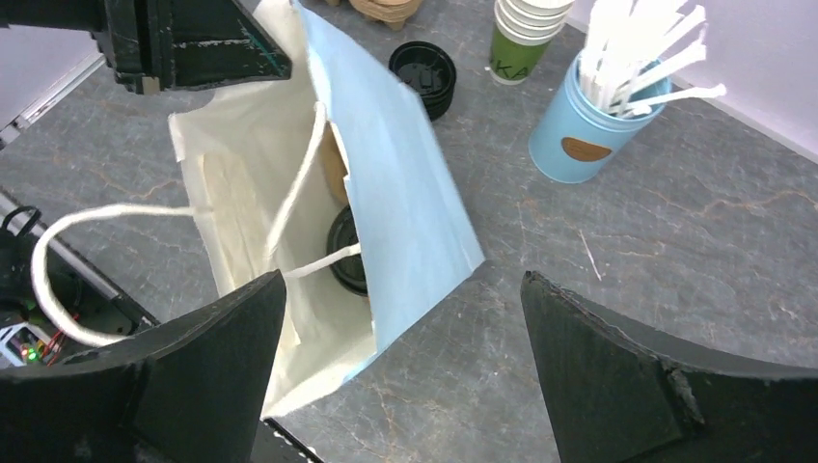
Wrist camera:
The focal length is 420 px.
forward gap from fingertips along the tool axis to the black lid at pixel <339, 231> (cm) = 16.8
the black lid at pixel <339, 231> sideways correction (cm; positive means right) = -6.2
